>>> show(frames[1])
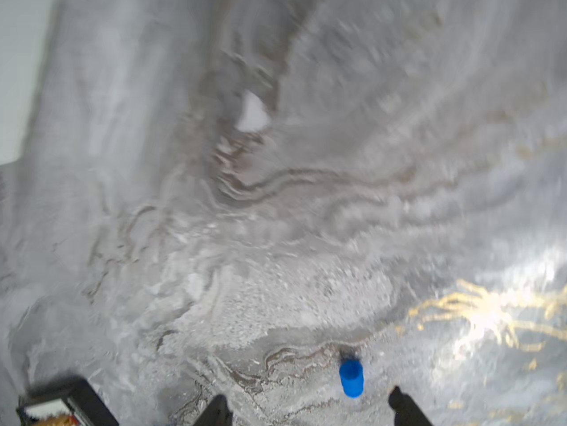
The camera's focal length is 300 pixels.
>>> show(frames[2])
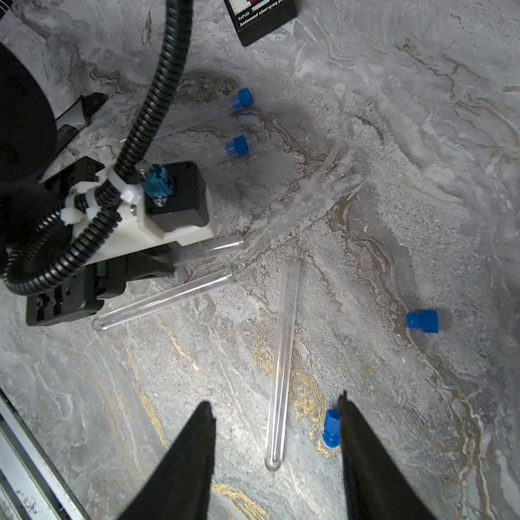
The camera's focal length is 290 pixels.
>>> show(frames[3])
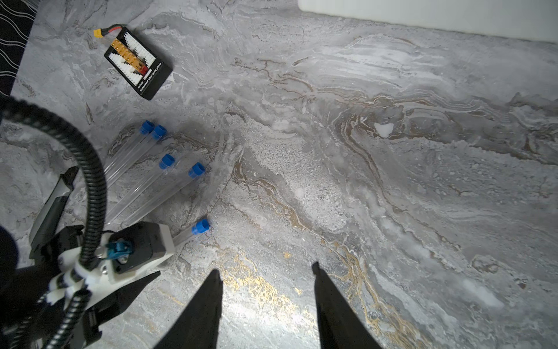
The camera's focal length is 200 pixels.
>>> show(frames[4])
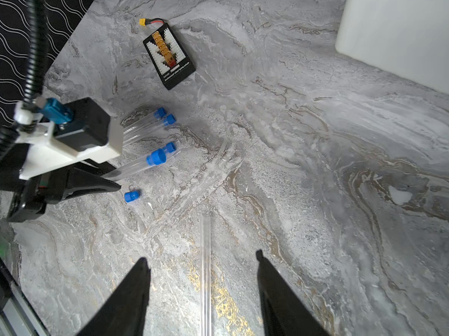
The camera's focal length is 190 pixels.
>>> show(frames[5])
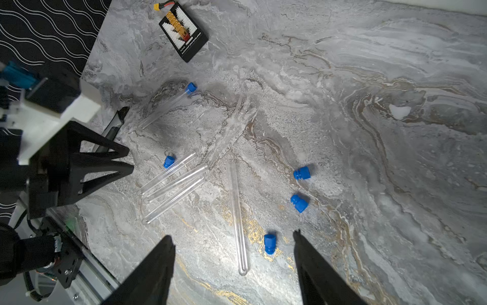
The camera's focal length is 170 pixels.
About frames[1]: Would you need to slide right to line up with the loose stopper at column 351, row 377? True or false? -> True
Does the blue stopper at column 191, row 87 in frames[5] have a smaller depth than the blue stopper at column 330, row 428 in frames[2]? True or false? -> False
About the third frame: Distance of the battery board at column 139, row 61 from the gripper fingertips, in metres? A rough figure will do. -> 0.41
